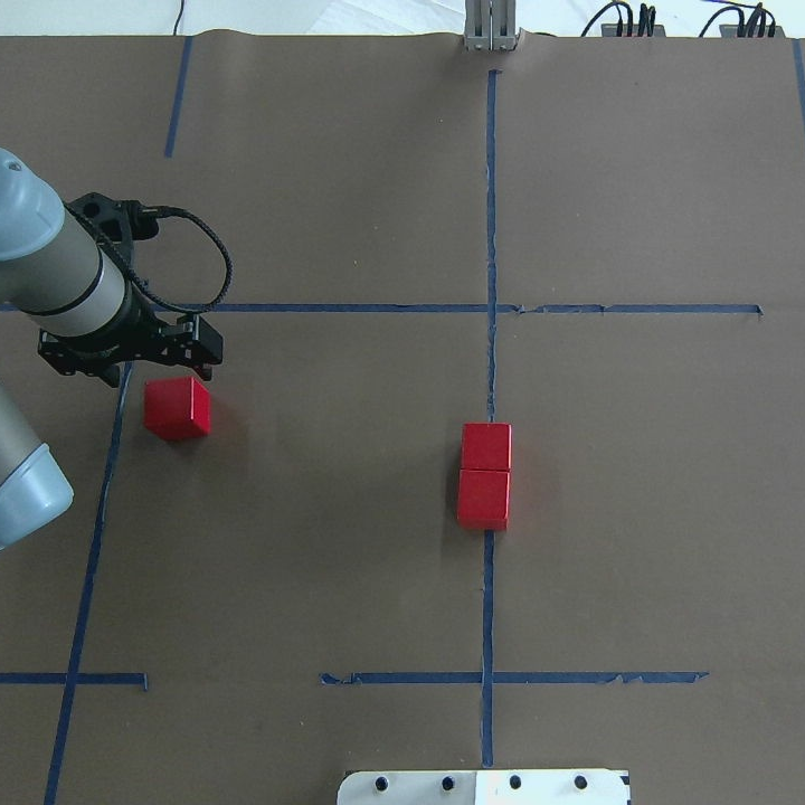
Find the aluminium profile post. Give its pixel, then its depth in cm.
(490, 25), 99.2 cm
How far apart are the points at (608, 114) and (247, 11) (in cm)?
60.8
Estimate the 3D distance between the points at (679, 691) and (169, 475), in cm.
56.5
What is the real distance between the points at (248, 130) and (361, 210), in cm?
18.8
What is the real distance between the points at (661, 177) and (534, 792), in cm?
70.2
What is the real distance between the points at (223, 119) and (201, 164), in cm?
6.8
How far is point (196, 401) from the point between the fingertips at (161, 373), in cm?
4.4
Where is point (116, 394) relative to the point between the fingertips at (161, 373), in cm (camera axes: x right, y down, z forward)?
-7.6, 2.0, 6.2
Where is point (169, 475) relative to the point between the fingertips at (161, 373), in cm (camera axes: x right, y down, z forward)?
-0.6, 10.6, 3.2
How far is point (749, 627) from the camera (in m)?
0.776
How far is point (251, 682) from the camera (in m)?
0.755
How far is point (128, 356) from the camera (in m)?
0.672
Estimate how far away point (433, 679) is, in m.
0.757
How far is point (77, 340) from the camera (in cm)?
63.2
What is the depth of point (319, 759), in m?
0.731
